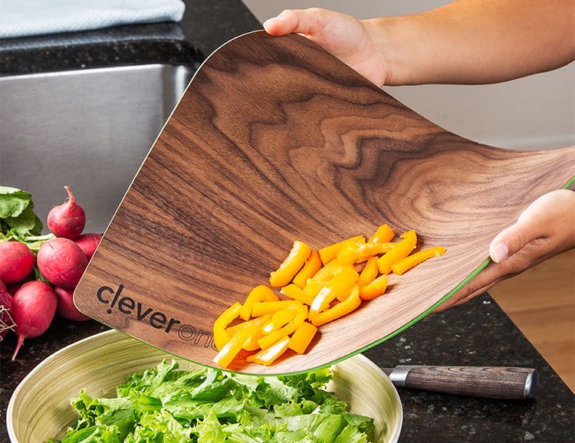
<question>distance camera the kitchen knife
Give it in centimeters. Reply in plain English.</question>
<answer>The kitchen knife lies at roughly 89.0 cm from the camera.</answer>
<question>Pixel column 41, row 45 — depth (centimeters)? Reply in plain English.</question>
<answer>The depth of pixel column 41, row 45 is 135.9 cm.</answer>
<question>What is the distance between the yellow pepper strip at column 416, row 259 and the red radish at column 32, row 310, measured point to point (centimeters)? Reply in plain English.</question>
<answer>The estimated distance from the red radish at column 32, row 310 to the yellow pepper strip at column 416, row 259 is 32.4 cm.</answer>
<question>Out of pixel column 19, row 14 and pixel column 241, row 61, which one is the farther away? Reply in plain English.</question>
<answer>Comparing pixel column 19, row 14 with pixel column 241, row 61, the object at greater depth is pixel column 19, row 14.</answer>
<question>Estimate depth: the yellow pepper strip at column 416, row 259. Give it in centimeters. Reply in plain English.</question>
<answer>From the lens, the yellow pepper strip at column 416, row 259 is about 91.1 cm away.</answer>
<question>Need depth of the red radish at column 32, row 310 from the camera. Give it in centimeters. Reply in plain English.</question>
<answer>Measured from the camera, the red radish at column 32, row 310 is 97.6 cm away.</answer>
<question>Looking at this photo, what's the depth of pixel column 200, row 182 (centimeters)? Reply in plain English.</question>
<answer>Measured from the camera, pixel column 200, row 182 is 93.2 cm away.</answer>
